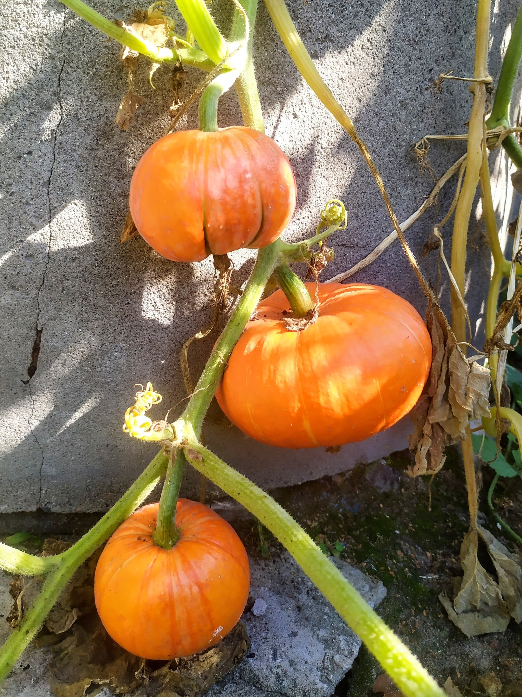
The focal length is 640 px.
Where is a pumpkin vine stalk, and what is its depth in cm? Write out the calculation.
Location: (294, 291)
Edges: (280, 265), (307, 315)
Size in pixels = √((307 - 280)² + (315 - 265)²) = 57 px
Real size ≈ 5.0 cm
Depth = focal length × real size / size in pixels = 640 × 5.0 / 57 = 56.1 cm
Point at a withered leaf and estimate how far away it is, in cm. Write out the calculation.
Location: (446, 400)
Edges: (431, 472), (453, 336)
Size in pixels = √((453 - 431)² + (472 - 336)²) = 138 px
Real size ≈ 12.9 cm
Depth = focal length × real size / size in pixels = 640 × 12.9 / 138 = 59.8 cm
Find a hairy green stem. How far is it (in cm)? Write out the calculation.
Location: (232, 333)
Edges: (189, 421), (278, 240)
Size in pixels = √((278 - 189)² + (421 - 240)²) = 202 px
Real size ≈ 18.1 cm
Depth = focal length × real size / size in pixels = 640 × 18.1 / 202 = 57.3 cm
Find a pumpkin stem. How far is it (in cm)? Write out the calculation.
Location: (170, 503)
Edges: (164, 548), (178, 449)
Size in pixels = √((178 - 164)² + (548 - 449)²) = 100 px
Real size ≈ 8.2 cm
Depth = focal length × real size / size in pixels = 640 × 8.2 / 100 = 52.5 cm
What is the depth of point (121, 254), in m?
0.584
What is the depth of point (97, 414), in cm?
62.8
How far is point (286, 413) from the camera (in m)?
0.539
